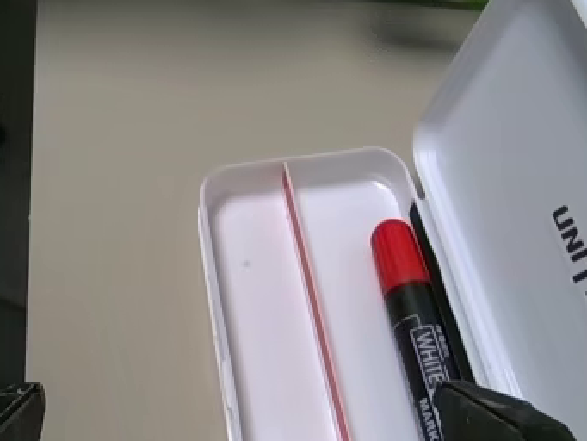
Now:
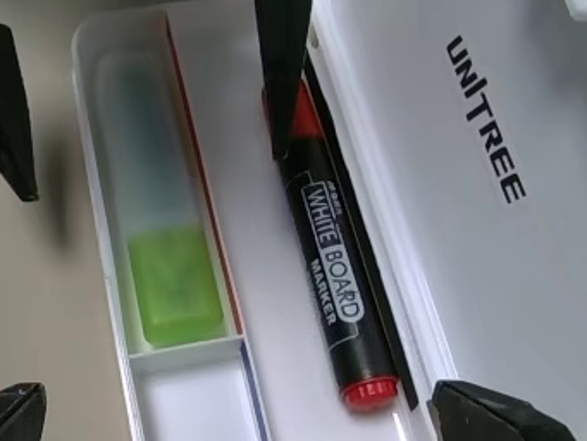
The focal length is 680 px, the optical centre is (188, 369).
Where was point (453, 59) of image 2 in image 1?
[559, 225]
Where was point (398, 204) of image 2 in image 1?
[504, 350]
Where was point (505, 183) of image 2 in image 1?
out of view
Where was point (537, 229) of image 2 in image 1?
out of view
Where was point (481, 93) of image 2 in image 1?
out of view
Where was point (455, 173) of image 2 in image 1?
[562, 328]
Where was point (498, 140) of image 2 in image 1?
out of view
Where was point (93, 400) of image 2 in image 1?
out of view
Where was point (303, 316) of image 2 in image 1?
out of view
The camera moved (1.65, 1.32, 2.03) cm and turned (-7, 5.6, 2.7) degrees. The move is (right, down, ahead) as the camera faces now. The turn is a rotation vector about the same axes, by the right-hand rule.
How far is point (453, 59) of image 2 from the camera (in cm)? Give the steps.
Match in image 1: (559, 225)
Lens distortion: small
Corrected for the turn = (559, 225) rotated by (7, -5.6, -2.7) degrees = (479, 129)
Parallax in y = 129 − 59 = 70 px
Pixels from centre = 129 − 369 = -240 px
Depth = (focal length × move down − pixels from centre × move ahead) ÷ parallax = (680 × 1.32 − (-240) × 2.03) ÷ 70 = (897.6 − (-487.2)) ÷ 70 = 1384.8 ÷ 70 = 19.8 cm
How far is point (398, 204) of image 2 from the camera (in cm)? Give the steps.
Match in image 1: (504, 350)
Lens distortion: small
Corrected for the turn = (504, 350) rotated by (7, -5.6, -2.7) degrees = (427, 256)
Parallax in y = 256 − 204 = 52 px
Pixels from centre = 256 − 369 = -113 px
Depth = (focal length × move down − pixels from centre × move ahead) ÷ parallax = (680 × 1.32 − (-113) × 2.03) ÷ 52 = (897.6 − (-229.39)) ÷ 52 = 1126.99 ÷ 52 = 21.7 cm
